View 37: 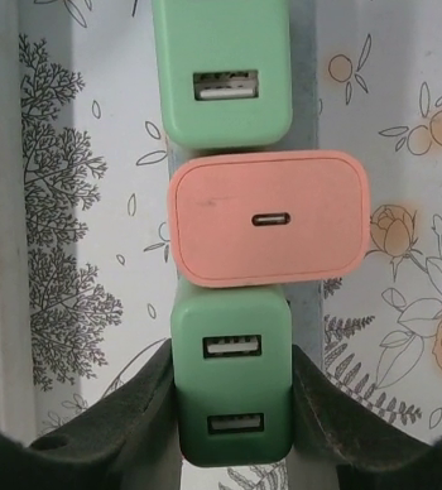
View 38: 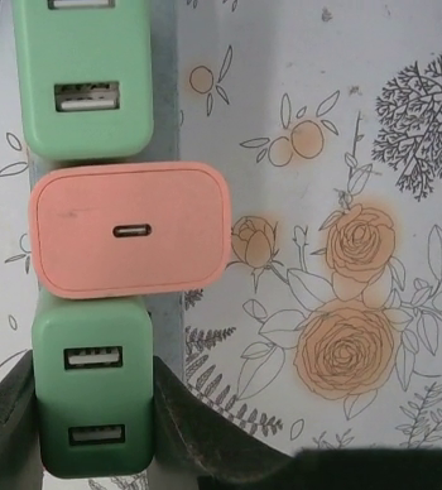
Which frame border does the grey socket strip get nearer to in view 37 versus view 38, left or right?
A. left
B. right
B. right
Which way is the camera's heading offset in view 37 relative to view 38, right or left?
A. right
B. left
B. left
